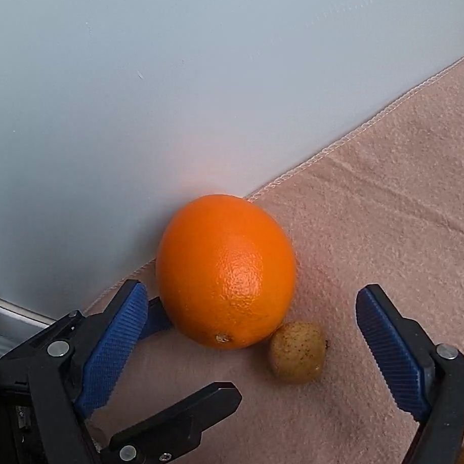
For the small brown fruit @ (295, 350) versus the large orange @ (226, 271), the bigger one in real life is the large orange.
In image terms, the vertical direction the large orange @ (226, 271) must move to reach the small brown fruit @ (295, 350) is down.
